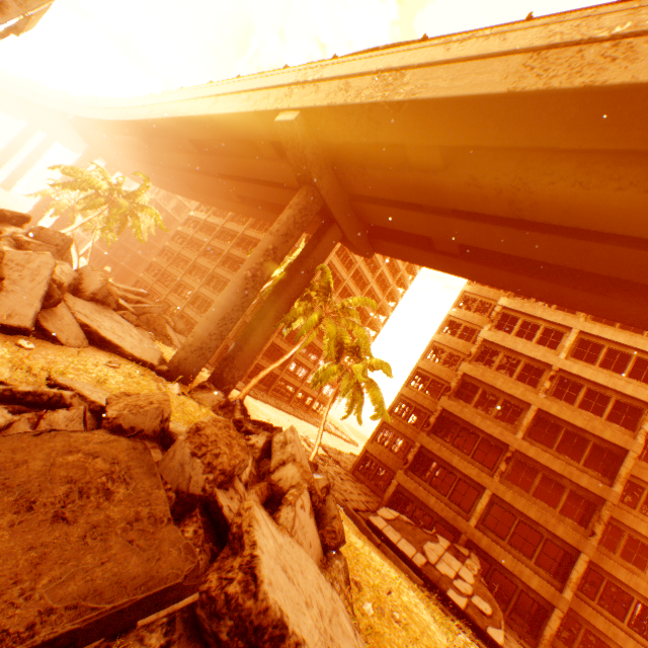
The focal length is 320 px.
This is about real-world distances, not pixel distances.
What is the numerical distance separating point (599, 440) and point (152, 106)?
140 ft

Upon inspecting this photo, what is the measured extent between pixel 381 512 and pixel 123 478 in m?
18.6

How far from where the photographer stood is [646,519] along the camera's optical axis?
1981 centimetres

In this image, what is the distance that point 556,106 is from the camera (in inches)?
382

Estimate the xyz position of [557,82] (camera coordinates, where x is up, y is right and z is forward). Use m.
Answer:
(6.99, 6.75, 9.38)

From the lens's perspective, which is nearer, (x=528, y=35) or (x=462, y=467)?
(x=528, y=35)

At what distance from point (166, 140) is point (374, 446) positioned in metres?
38.0

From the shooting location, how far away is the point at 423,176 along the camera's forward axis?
15320 mm

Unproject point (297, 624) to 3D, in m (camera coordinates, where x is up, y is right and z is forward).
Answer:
(-3.48, -0.31, 3.76)

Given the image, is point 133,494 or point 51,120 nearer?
point 133,494

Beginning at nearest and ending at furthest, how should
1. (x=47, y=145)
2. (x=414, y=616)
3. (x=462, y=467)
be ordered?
(x=414, y=616) < (x=462, y=467) < (x=47, y=145)

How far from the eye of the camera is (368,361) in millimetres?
18375

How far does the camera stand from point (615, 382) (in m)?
19.4

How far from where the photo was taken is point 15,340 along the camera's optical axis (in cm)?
1021

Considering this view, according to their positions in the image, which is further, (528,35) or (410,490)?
(410,490)

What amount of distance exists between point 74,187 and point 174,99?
11.2 metres

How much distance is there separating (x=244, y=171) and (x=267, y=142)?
6160 mm

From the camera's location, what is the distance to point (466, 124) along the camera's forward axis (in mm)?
11828

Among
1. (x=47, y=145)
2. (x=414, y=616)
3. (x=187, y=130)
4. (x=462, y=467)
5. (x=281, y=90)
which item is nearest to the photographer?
(x=414, y=616)

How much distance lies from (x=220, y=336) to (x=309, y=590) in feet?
49.3

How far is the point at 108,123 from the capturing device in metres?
37.1

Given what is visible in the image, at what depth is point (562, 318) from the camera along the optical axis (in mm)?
22250

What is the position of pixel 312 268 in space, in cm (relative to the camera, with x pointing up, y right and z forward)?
(364, -77, 2138)
